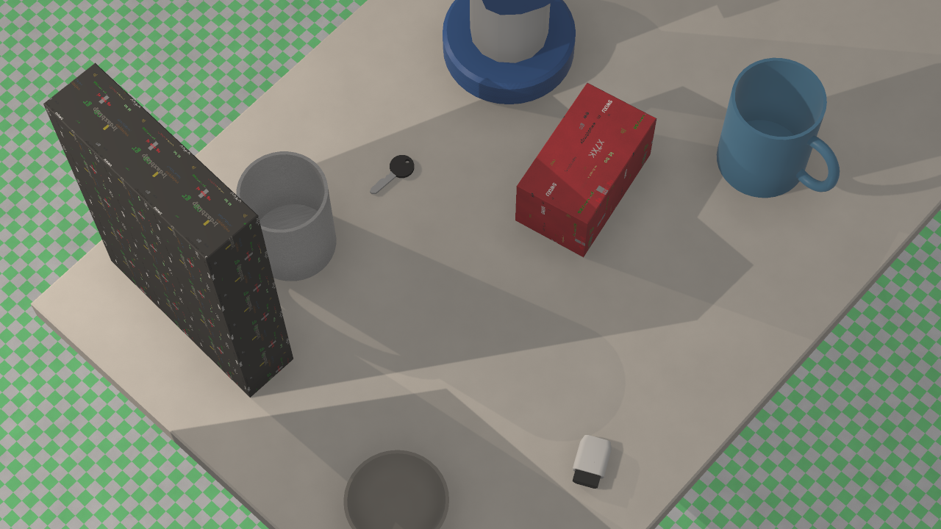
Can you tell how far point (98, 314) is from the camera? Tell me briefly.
Point (98, 314) sits 5.2 ft from the camera.
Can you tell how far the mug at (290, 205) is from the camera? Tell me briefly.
The mug at (290, 205) sits 5.3 ft from the camera.
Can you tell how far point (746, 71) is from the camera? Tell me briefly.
Point (746, 71) sits 5.1 ft from the camera.
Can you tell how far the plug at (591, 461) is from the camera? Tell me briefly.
The plug at (591, 461) sits 5.0 ft from the camera.
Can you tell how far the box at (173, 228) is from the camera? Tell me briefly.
The box at (173, 228) sits 4.3 ft from the camera.
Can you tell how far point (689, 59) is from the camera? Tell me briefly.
Point (689, 59) sits 5.5 ft from the camera.
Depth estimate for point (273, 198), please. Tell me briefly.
The depth of point (273, 198) is 5.3 ft.
